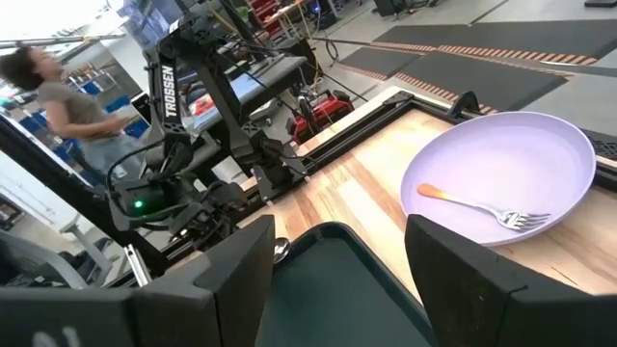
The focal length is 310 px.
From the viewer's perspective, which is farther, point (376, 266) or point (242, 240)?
point (376, 266)

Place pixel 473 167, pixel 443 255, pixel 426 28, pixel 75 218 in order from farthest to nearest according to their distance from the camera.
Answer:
pixel 426 28 → pixel 75 218 → pixel 473 167 → pixel 443 255

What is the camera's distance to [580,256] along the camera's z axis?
1.107 feet

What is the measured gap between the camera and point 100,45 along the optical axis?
4412mm

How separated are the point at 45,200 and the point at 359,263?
375.2 cm

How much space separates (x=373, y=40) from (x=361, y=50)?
0.922ft

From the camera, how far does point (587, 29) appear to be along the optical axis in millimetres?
2279

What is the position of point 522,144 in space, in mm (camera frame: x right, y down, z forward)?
(323, -49, 469)

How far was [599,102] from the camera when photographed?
5.579ft

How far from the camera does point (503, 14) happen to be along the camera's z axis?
3142 mm

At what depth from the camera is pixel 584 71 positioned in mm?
1943

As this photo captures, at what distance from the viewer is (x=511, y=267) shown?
6.6 centimetres

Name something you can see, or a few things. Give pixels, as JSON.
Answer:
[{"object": "person", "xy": [67, 96]}]

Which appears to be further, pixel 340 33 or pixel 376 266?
pixel 340 33

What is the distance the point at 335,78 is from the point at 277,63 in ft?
10.130

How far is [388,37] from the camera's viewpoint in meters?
4.435

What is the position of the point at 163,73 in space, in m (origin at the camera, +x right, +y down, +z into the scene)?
(-0.259, -0.181, 0.543)

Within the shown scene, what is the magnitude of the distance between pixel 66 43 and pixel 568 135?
18.471 feet
